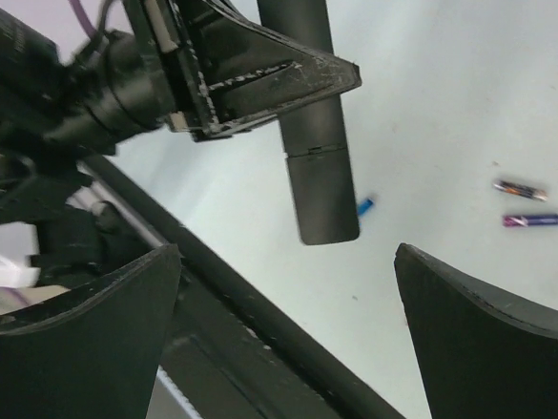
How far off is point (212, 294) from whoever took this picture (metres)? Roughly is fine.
0.46 metres

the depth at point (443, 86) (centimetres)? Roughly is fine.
39 centimetres

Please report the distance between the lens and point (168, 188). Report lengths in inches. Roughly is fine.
21 inches

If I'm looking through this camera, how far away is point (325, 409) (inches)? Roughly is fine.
15 inches

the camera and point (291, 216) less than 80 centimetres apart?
yes

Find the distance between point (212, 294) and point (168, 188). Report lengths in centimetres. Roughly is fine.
17 centimetres

